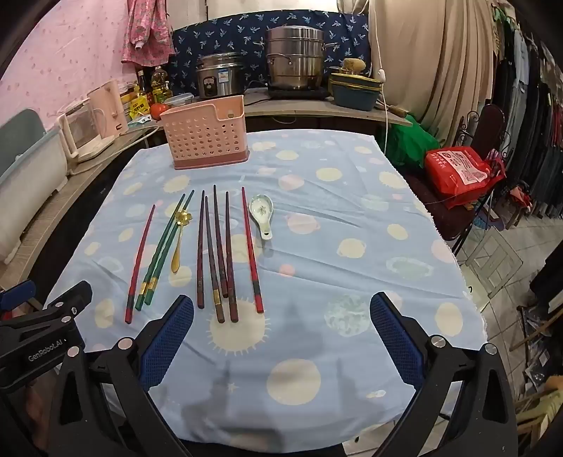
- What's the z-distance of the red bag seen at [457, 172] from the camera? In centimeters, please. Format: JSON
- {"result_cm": 72.1}
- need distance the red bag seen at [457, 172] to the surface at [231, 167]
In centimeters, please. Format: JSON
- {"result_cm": 95.4}
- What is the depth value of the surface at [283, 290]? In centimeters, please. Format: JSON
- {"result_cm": 24.5}
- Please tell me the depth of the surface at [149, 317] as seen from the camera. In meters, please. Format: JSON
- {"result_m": 0.217}
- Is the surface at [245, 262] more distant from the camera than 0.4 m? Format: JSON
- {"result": false}
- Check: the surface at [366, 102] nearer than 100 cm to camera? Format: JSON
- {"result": true}
